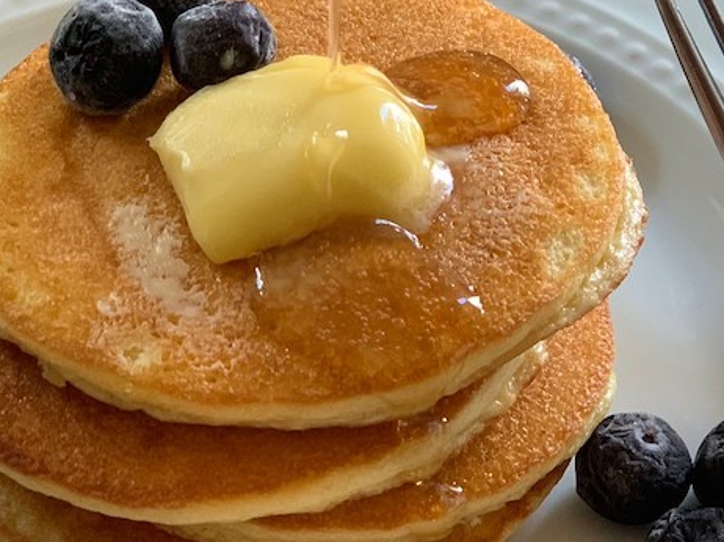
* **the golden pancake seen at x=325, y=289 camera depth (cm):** 32.0
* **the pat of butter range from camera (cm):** 31.8
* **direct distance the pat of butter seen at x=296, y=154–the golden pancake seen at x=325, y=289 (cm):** 1.9
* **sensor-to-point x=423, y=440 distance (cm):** 32.3
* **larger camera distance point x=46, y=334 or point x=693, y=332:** point x=693, y=332
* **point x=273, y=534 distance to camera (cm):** 32.7
